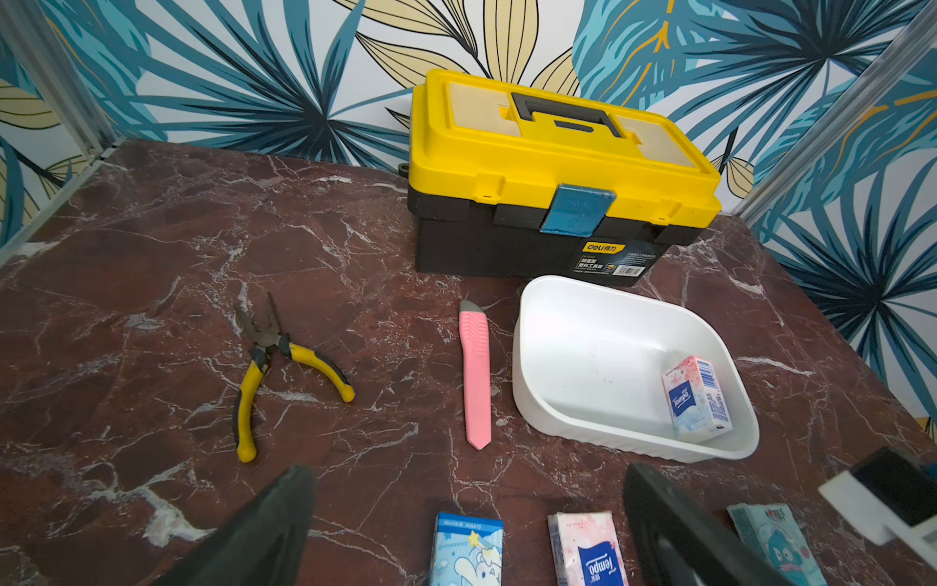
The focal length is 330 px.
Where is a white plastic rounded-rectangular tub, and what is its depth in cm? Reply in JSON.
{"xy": [600, 340], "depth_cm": 42.1}
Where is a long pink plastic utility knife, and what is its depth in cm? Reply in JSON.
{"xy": [473, 322], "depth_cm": 38.5}
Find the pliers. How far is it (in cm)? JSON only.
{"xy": [268, 338], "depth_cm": 32.5}
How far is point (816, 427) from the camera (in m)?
0.419
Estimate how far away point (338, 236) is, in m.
0.438
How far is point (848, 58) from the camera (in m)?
0.541
